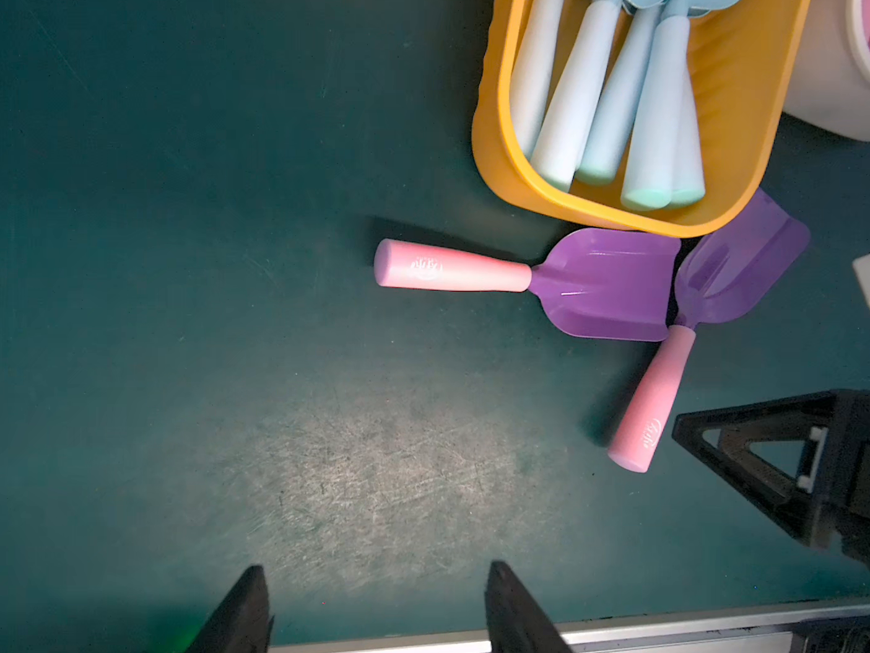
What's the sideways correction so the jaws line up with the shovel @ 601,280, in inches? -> right 6.0 in
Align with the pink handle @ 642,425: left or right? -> right
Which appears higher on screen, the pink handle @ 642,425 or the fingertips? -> the pink handle @ 642,425
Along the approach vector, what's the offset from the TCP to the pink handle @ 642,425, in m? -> approx. 0.164 m
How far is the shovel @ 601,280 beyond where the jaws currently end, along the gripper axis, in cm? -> approx. 20.2 cm
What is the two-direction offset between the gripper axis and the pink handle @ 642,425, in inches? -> right 7.2 in; down 4.0 in
